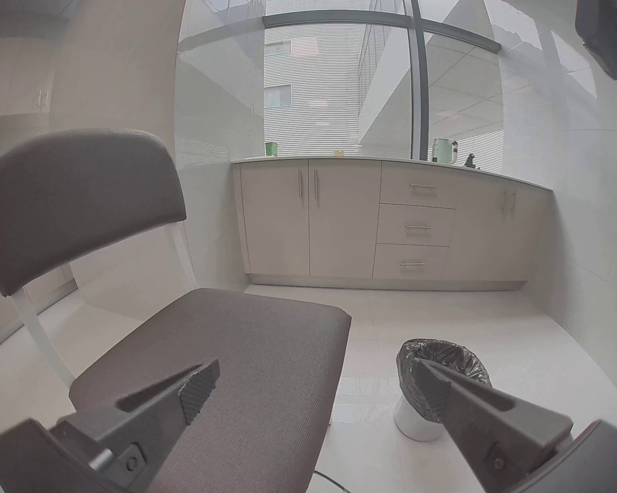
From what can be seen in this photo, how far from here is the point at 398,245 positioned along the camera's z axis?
3.649ft

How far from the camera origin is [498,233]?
991 millimetres

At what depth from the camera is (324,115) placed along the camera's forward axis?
4.721ft

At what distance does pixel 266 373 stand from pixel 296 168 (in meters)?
0.990

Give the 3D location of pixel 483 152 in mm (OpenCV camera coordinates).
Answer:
(1427, -807, 1308)

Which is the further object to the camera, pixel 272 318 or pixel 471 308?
pixel 471 308

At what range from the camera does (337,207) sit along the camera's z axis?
108.8 centimetres

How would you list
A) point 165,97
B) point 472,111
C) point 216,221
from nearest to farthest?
point 165,97
point 216,221
point 472,111

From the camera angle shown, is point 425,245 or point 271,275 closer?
point 425,245

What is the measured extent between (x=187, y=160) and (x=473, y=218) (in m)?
1.449

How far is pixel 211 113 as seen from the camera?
79.4 cm

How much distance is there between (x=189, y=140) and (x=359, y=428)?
3.828ft

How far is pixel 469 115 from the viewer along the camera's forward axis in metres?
1.229

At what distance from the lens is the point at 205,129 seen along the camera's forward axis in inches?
30.56

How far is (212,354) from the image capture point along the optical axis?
0.256 m

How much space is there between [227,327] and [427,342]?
0.538 meters

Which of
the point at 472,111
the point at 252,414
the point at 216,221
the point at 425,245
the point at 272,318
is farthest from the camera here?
the point at 472,111

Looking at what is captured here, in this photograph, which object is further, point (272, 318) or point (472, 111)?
point (472, 111)

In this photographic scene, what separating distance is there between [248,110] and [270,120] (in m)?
0.361

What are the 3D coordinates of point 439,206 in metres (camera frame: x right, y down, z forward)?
(0.710, -0.230, 1.008)

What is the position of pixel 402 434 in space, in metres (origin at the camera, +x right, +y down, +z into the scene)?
(0.285, 0.563, 0.441)

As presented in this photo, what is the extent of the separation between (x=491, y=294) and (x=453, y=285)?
34.6 centimetres

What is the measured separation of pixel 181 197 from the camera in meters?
0.417
